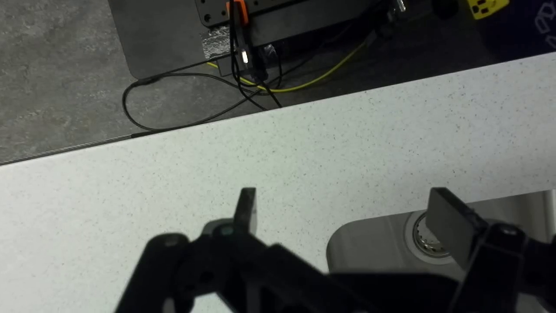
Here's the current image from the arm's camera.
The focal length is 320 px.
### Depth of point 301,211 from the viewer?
Point 301,211 has a depth from the camera of 0.406 m.

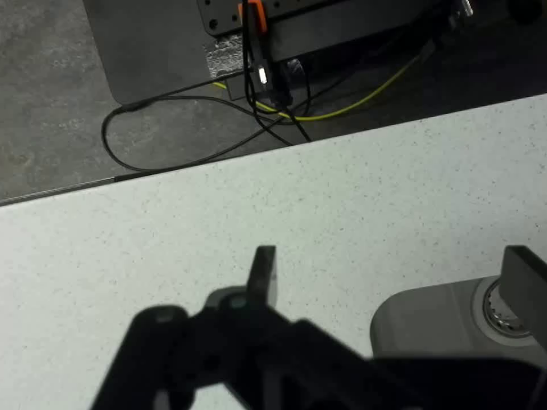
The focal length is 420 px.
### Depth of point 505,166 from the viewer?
Point 505,166 has a depth from the camera of 0.361 m.

